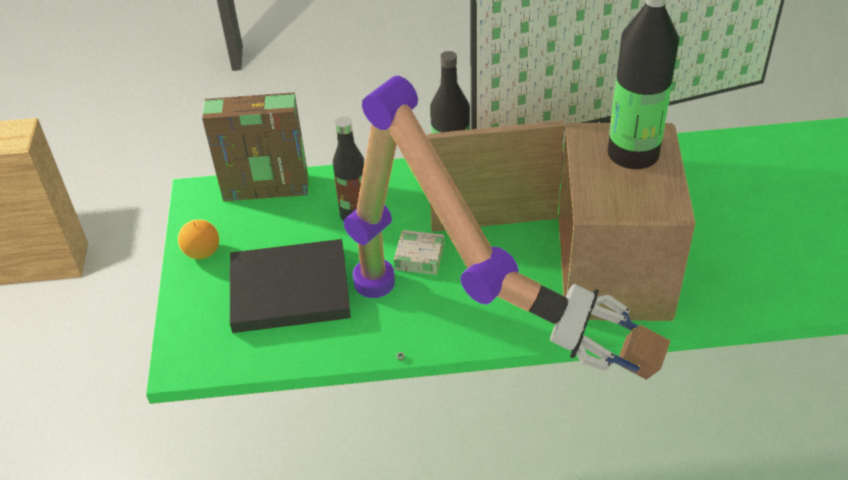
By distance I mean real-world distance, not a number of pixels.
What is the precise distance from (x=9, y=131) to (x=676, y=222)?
1803 mm

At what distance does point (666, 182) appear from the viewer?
64.41 inches

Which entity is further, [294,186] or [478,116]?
[294,186]

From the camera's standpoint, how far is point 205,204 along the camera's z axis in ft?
6.517

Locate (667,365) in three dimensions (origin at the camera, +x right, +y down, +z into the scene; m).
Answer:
(0.629, 0.324, 2.564)

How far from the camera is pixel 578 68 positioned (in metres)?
1.784

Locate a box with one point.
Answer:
[288, 286]

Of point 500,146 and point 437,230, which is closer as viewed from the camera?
point 500,146

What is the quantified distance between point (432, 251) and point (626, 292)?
36.5 cm

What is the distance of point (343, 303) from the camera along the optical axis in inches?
68.95

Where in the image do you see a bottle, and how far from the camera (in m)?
[347, 168], 1.829 m

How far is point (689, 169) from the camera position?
2003 mm

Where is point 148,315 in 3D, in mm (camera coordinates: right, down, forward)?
(-764, 209, 2752)

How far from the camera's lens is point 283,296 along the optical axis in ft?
5.801

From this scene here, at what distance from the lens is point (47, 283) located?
2852mm

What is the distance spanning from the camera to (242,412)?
2.513 m

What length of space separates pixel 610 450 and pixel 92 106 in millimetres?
2135

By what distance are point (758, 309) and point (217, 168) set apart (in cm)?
103.9
